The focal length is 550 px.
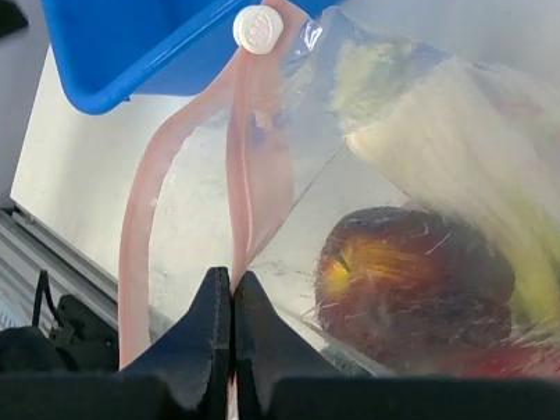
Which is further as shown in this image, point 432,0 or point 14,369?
point 14,369

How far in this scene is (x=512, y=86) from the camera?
36.8 centimetres

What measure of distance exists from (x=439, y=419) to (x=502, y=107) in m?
0.36

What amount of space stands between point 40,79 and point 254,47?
574mm

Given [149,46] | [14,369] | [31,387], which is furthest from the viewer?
[149,46]

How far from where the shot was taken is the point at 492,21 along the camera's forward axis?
38.9 centimetres

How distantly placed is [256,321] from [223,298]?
0.69 inches

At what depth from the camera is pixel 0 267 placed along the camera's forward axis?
0.70 meters

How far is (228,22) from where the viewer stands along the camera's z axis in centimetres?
37.7

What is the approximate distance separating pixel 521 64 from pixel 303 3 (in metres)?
0.16

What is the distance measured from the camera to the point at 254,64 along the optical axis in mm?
178

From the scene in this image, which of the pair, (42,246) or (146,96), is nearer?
(146,96)

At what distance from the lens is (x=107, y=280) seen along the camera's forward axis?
595 millimetres

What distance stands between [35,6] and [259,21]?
596 millimetres

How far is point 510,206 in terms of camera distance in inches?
12.92

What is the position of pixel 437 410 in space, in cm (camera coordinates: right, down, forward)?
(1.0, 1.2, 3.4)

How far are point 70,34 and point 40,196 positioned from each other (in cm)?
27.8

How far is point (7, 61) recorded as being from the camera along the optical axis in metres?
0.66

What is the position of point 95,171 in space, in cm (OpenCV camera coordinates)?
(-21.0, -4.3, 60.3)

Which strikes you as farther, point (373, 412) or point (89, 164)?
point (89, 164)

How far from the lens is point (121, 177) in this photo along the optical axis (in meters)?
0.58

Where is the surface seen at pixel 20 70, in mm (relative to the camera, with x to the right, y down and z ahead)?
(-335, -181, 676)

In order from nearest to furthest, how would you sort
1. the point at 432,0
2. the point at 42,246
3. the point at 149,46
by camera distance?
the point at 432,0 < the point at 149,46 < the point at 42,246
